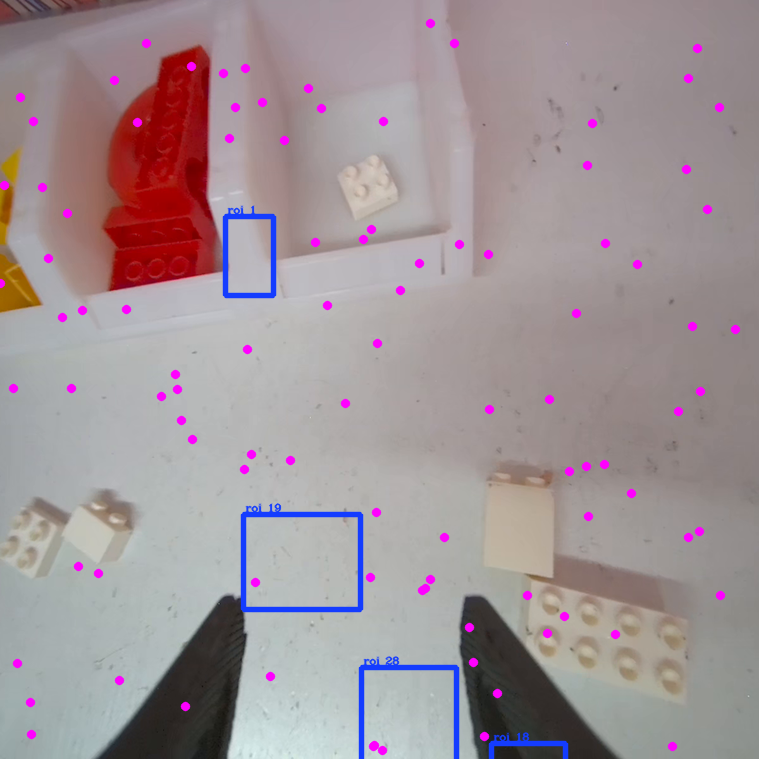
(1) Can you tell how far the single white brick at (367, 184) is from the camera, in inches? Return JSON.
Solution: {"value_in": 11}
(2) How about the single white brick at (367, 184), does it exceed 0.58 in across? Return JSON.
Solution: {"value": true}
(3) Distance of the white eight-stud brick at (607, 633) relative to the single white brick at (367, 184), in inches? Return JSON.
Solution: {"value_in": 10}
